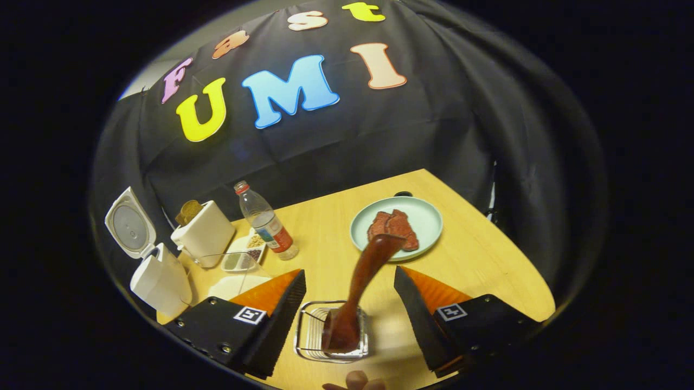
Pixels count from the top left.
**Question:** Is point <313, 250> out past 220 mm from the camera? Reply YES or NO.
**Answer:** YES

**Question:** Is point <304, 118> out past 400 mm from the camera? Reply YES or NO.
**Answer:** YES

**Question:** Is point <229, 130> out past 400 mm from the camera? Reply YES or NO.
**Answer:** YES

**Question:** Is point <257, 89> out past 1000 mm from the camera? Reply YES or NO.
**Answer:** NO

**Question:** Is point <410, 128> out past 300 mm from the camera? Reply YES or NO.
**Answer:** YES

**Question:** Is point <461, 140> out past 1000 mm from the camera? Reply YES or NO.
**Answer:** NO

